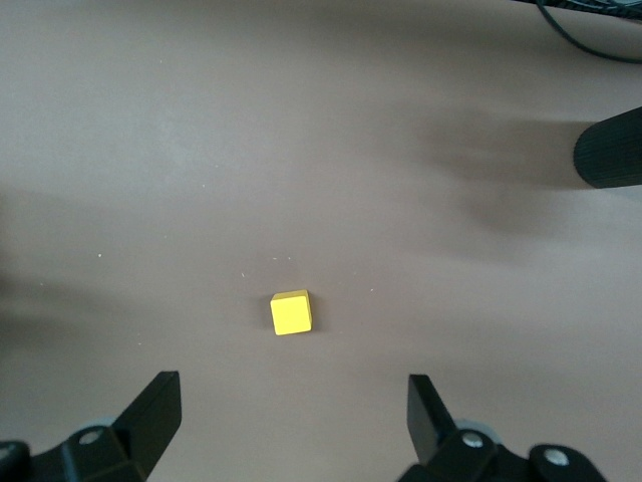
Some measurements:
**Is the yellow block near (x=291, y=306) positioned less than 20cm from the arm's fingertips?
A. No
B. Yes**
A. No

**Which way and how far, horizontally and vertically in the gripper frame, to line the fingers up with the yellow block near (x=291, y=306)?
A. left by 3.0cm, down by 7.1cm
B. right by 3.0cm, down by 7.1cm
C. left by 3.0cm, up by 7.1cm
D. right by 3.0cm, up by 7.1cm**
A. left by 3.0cm, down by 7.1cm

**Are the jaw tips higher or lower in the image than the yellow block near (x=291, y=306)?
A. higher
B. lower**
B. lower

